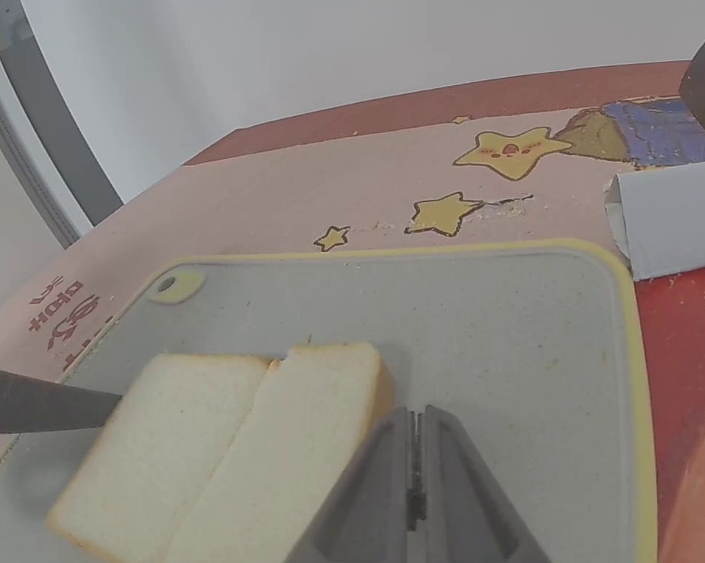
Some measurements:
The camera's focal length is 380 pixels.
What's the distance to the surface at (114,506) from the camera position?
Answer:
10.2 centimetres
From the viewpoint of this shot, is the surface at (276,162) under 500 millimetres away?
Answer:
Yep
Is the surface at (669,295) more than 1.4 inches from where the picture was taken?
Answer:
Yep
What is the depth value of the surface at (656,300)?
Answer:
9.1 centimetres
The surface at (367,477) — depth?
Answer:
7.5 centimetres
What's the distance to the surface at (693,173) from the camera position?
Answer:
8.2 centimetres
